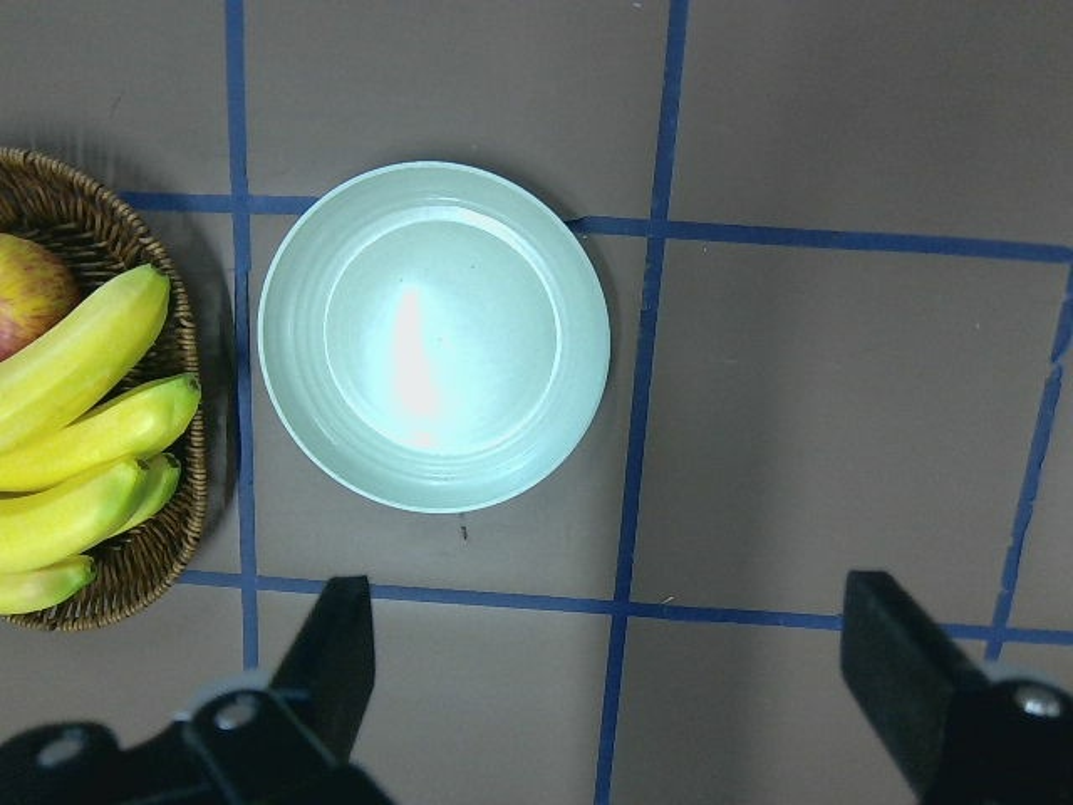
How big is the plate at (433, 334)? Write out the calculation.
Physical span ≈ 19.7 cm
Edge pixels: (259, 337), (609, 337)
Span in the image = 609 - 259 = 350 px
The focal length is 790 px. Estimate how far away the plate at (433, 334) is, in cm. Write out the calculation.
Distance from the camera = focal length × physical span / span in the image = 790 × 19.7 / 350 = 44.5 cm
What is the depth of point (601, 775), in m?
0.529
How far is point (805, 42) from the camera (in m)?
0.420
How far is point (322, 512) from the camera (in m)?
0.490
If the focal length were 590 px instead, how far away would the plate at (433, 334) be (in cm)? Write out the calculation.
Distance from the camera = focal length × physical span / span in the image = 590 × 19.7 / 350 = 33.2 cm
